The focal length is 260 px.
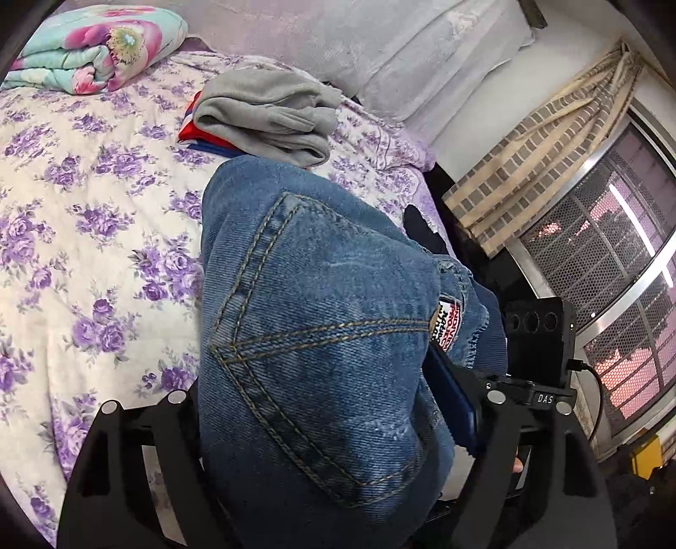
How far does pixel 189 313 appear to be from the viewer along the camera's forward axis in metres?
0.178

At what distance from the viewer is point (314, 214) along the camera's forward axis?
0.088 metres

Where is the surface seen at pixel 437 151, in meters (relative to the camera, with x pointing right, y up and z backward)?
(0.457, 0.570, -1.009)

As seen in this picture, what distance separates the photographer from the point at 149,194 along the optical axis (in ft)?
0.677

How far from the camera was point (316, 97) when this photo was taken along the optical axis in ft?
1.130

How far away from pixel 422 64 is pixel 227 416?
41.55 inches

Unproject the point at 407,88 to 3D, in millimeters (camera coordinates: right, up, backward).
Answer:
(258, 686, -735)

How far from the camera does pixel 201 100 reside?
25.4 centimetres

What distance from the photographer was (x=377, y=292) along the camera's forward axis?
3.21 inches

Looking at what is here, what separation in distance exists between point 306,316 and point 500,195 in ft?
3.024

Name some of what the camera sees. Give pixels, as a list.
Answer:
- pillow (380, 51)
- curtain (546, 149)
- purple floral cover (85, 237)
- folded floral blanket (93, 47)

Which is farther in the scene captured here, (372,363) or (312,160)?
(312,160)

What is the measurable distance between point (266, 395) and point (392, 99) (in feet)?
3.265

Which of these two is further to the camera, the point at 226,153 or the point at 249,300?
the point at 226,153

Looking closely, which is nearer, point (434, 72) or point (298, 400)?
point (298, 400)

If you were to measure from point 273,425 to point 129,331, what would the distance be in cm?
14.6

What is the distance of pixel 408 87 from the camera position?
0.730 m

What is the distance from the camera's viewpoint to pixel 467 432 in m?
0.066
